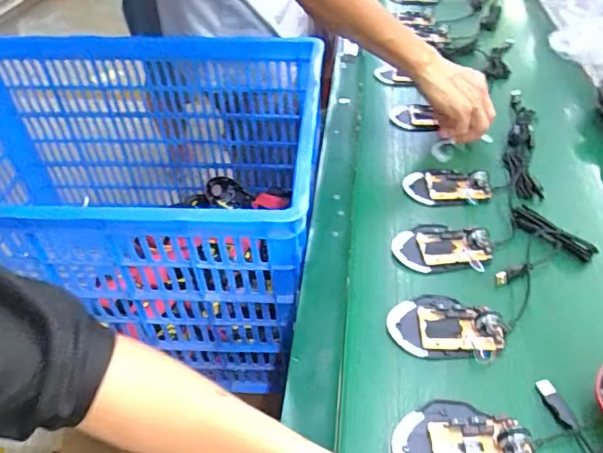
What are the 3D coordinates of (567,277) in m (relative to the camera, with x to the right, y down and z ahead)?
(0.293, 0.056, 0.526)

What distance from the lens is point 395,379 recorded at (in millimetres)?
448

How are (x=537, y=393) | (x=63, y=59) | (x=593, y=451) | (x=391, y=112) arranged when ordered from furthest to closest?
(x=63, y=59)
(x=391, y=112)
(x=537, y=393)
(x=593, y=451)

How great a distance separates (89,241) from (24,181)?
574mm

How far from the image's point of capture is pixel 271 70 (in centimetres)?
88.8

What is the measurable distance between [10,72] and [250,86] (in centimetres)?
44.2

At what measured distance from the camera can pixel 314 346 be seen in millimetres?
478

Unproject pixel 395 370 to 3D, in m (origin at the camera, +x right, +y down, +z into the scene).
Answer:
(0.088, 0.135, 0.454)

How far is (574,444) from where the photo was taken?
0.396 m

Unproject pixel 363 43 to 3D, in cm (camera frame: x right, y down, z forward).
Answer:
(8.0, -23.6, 62.7)

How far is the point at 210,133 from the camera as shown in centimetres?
98.6

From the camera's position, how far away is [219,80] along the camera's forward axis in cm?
91.4

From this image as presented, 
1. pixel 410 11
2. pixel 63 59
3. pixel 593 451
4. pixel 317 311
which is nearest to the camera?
pixel 593 451

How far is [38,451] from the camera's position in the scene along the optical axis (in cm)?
113.3

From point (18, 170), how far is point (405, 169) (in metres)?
0.812

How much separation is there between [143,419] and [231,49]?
698 millimetres

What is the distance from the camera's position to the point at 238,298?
640 millimetres

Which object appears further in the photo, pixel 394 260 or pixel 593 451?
pixel 394 260

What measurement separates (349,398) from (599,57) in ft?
2.611

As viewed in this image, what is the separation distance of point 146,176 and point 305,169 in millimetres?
581

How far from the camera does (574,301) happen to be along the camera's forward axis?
1.653 ft

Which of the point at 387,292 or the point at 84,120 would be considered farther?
the point at 84,120

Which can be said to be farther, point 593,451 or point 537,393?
point 537,393
